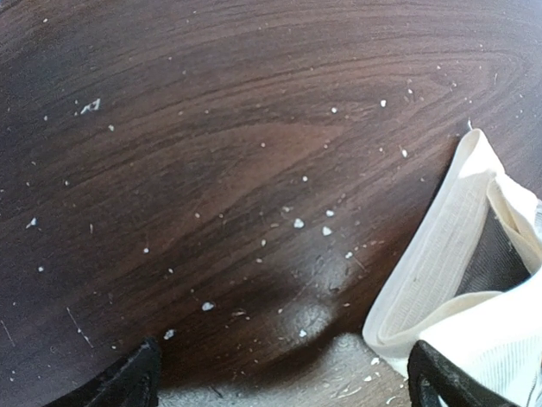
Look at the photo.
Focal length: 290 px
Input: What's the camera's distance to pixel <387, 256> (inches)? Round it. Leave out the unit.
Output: 5
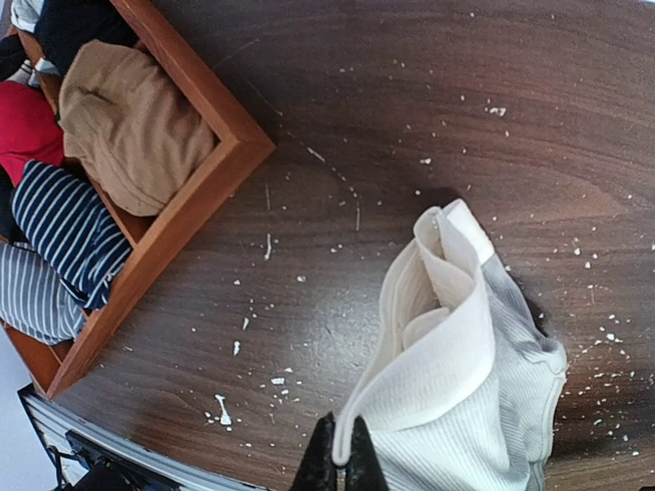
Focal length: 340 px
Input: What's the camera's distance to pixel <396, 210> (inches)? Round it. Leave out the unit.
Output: 7
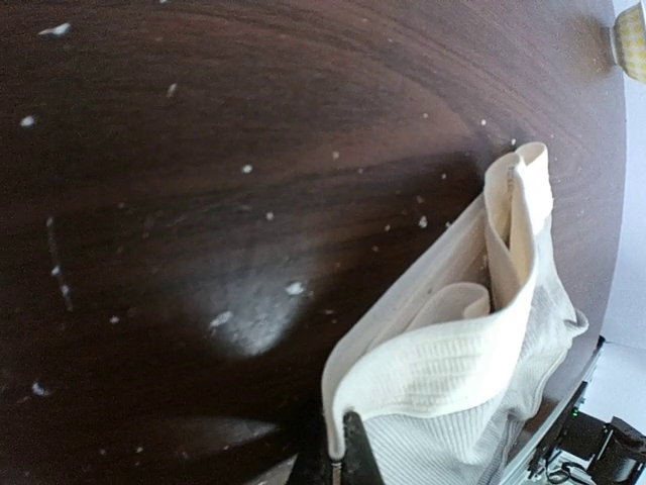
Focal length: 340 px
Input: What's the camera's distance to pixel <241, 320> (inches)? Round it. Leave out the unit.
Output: 3
